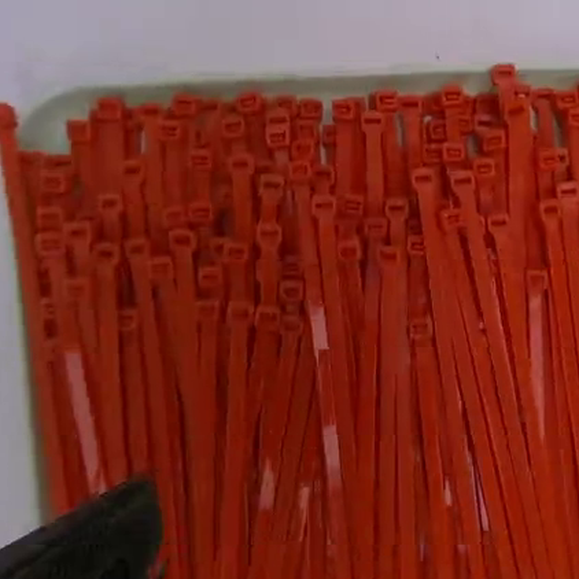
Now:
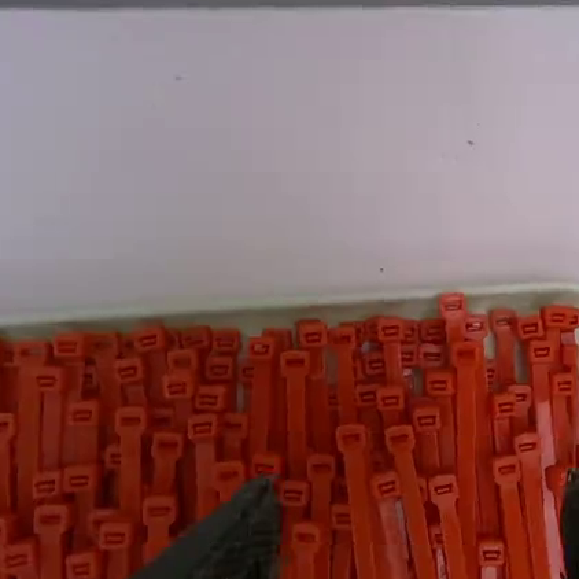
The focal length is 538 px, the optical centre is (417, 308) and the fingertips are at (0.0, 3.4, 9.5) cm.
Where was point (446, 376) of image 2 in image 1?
[500, 132]
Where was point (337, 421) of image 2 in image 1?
[408, 175]
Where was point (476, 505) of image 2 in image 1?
[525, 241]
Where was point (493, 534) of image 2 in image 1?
[539, 262]
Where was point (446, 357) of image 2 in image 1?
[499, 118]
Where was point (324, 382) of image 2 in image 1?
[396, 141]
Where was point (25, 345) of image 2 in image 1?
[146, 106]
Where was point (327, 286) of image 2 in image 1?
[392, 69]
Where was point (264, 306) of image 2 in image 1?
[342, 76]
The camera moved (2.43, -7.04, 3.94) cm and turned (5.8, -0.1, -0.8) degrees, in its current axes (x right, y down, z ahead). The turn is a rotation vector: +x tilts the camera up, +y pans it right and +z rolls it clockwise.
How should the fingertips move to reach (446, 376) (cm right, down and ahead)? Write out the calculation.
In image 1: (500, 132)
Lens distortion: small
With the camera's turn undone = (500, 132) rotated by (-5.8, 0.1, 0.8) degrees = (501, 192)
Shift in y = 192 - 376 = -184 px
Pixels from centre = 192 - 308 = -116 px
Depth = (focal length · move down - pixels from centre · move ahead) / shift = (538 · (-7.04) - (-116) · 3.94) / (-184) = (-3787.52 - (-457.04)) / (-184) = -3330.48 / (-184) = 18.1 cm
Right of the camera = (x - centre x) · depth / focal length = (446 - 417) · 18.1 / 538 = 1.0 cm
Down from the camera = (y - centre y) · depth / focal length = (376 - 308) · 18.1 / 538 = 2.3 cm
From the fingertips = (right, down, depth) - fingertips = (1.0, 2.3, 18.1) - (0.0, 3.4, 9.5) = (1.0, -1.1, 8.6) cm
Is that point where the fingertips would close? no
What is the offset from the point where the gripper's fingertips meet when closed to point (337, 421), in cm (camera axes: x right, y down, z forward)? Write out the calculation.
In image 1: (408, 175)
Lens distortion: small
With the camera's turn undone = (408, 175) rotated by (-5.8, 0.1, 0.8) degrees = (411, 231)
Shift in y = 231 - 421 = -190 px
Pixels from centre = 231 - 308 = -77 px
Depth = (focal length · move down - pixels from centre · move ahead) / shift = (538 · (-7.04) - (-77) · 3.94) / (-190) = (-3787.52 - (-303.38)) / (-190) = -3484.14 / (-190) = 18.3 cm
Right of the camera = (x - centre x) · depth / focal length = (337 - 417) · 18.3 / 538 = -2.7 cm
Down from the camera = (y - centre y) · depth / focal length = (421 - 308) · 18.3 / 538 = 3.8 cm
From the fingertips = (right, down, depth) - fingertips = (-2.7, 3.8, 18.3) - (0.0, 3.4, 9.5) = (-2.7, 0.4, 8.8) cm
Is that point where the fingertips would close? no
